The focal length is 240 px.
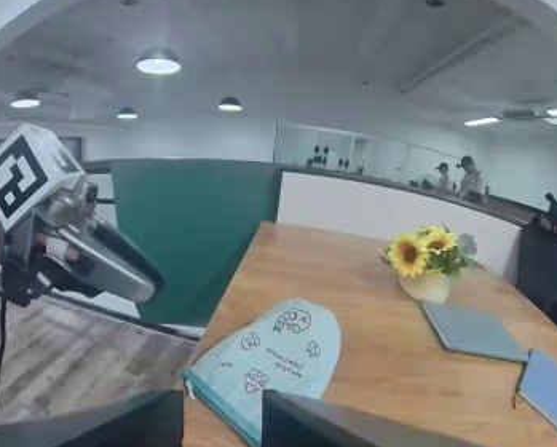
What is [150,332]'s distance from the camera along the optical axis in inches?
47.41

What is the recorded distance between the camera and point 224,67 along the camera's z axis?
4255 millimetres

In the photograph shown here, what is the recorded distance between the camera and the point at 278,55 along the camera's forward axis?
4.021 meters

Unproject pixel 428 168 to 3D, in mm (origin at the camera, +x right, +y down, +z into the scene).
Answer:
(3569, -1382, 5607)

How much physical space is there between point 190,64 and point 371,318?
5025 millimetres

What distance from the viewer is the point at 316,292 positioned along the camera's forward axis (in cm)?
48.8

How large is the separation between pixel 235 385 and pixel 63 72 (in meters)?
5.432

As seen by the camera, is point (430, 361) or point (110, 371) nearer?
point (430, 361)

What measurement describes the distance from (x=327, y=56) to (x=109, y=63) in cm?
373.1

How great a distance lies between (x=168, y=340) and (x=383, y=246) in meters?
1.210

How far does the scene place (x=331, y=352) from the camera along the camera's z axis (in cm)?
26.4

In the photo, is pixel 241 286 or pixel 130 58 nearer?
pixel 241 286

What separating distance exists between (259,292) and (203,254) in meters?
0.657

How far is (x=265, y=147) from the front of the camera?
16.919 ft

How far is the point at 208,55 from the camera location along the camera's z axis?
3.809 m

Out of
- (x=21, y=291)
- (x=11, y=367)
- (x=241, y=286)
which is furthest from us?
(x=11, y=367)

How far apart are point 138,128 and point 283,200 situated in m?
5.157

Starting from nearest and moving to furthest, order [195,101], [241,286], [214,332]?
[214,332]
[241,286]
[195,101]

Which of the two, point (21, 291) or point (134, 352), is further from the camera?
point (134, 352)

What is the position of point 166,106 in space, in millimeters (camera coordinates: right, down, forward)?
(-2187, -2537, 4566)

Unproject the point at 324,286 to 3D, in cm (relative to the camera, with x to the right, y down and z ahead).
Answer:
(10.4, 13.5, 52.3)

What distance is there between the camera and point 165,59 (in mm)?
2329

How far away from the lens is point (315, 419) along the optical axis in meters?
0.068
